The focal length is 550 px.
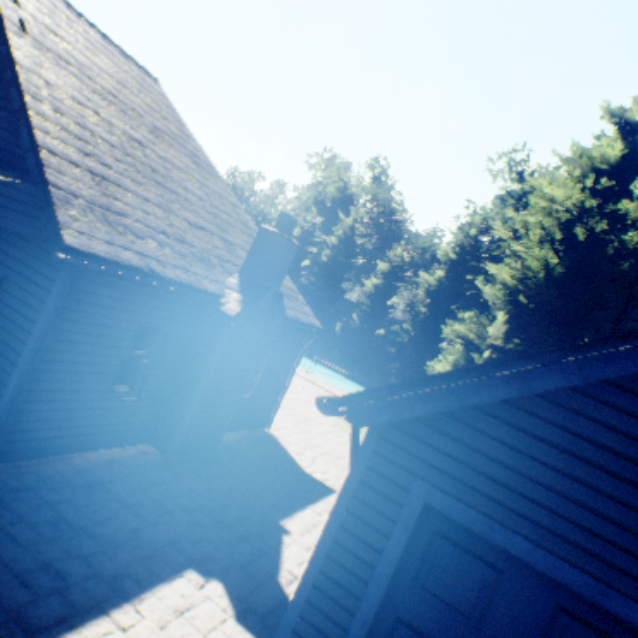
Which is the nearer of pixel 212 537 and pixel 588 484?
pixel 588 484

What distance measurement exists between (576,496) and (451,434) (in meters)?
1.14

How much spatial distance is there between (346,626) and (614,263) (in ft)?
114

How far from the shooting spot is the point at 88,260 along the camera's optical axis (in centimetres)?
764

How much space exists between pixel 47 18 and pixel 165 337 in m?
6.63

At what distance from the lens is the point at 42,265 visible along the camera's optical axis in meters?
7.82

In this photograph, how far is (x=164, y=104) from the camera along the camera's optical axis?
13574 millimetres

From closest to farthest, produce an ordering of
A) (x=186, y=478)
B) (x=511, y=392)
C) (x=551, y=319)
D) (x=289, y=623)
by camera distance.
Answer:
1. (x=511, y=392)
2. (x=289, y=623)
3. (x=186, y=478)
4. (x=551, y=319)

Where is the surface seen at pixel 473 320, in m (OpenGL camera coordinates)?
(9.96, 0.12, -37.64)

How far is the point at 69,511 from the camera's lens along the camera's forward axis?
7.87m

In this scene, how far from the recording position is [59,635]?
19.0 ft

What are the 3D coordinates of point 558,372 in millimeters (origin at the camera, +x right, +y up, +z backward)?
(2017, -420, -5043)

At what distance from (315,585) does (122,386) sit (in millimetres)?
6145

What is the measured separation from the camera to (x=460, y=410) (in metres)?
5.76

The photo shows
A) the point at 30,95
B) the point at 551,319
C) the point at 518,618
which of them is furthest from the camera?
the point at 551,319

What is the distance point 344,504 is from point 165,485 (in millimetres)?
5263

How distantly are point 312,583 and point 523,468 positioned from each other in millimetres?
2434

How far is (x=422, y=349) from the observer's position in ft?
163

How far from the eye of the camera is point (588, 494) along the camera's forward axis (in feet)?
17.6

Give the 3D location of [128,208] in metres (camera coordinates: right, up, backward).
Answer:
(-3.35, 1.94, -9.16)

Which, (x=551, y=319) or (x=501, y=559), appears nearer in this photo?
(x=501, y=559)

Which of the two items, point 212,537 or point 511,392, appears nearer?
point 511,392

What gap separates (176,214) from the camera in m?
11.0
